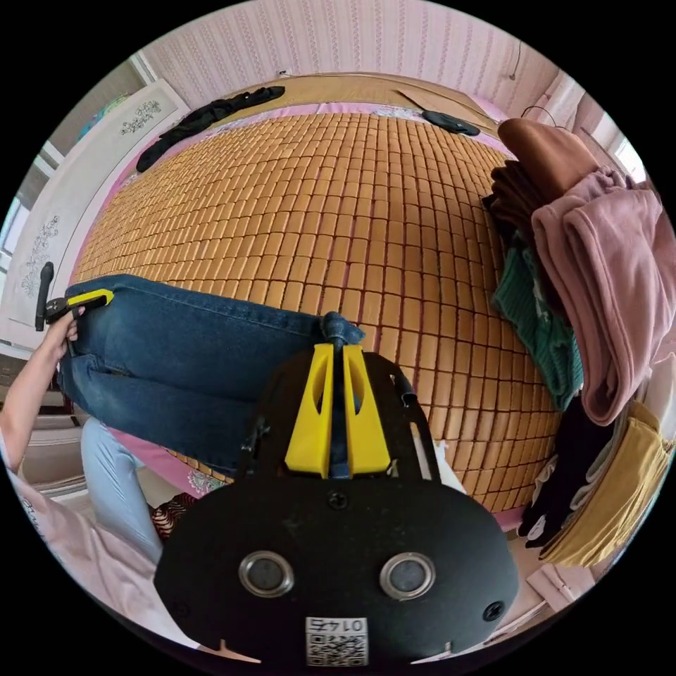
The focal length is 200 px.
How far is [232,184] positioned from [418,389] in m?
0.45

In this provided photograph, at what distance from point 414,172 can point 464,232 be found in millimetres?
137

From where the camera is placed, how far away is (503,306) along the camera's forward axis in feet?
0.59

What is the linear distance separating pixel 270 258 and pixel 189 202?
28.5 cm

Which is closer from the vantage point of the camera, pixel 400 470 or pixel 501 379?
pixel 400 470

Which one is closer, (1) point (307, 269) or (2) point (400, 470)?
(2) point (400, 470)

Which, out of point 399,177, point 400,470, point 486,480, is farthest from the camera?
point 399,177

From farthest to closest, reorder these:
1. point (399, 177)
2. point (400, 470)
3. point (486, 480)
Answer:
point (399, 177) > point (486, 480) > point (400, 470)

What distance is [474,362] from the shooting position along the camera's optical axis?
197 mm

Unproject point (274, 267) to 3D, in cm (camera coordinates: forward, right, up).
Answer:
(23.1, -8.0, 9.7)

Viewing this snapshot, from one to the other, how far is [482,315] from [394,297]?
0.378 feet

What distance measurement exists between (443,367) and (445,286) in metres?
0.10

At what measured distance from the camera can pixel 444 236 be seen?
221mm

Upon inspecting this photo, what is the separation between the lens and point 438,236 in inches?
8.73

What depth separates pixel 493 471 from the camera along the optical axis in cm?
17.6

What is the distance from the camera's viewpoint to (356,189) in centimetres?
24.2

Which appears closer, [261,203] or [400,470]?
[400,470]

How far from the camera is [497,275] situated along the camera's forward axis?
0.21 metres

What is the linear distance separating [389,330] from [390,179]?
0.25 meters

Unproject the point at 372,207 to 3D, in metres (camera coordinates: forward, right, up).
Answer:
(0.238, 0.048, 0.193)

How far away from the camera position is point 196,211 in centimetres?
26.5

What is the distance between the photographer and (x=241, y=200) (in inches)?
10.13

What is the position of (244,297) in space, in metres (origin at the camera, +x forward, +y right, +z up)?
(0.230, -0.118, 0.059)
